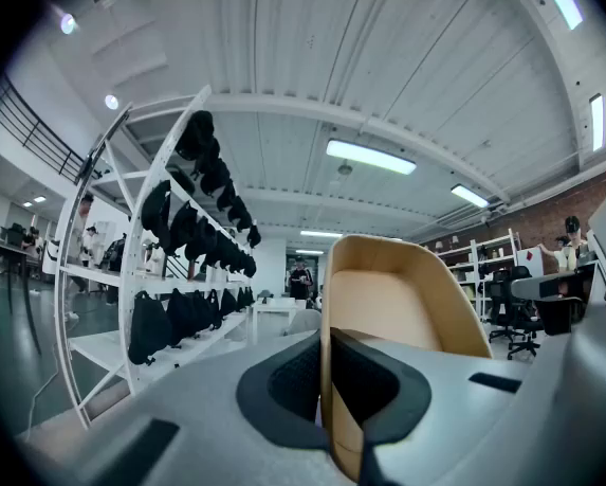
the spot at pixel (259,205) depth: 3.84m
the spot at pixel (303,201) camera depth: 3.26m
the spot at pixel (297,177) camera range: 2.78m
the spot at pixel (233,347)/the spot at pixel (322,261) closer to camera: The spot at pixel (233,347)
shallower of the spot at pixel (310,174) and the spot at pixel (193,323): The spot at pixel (193,323)
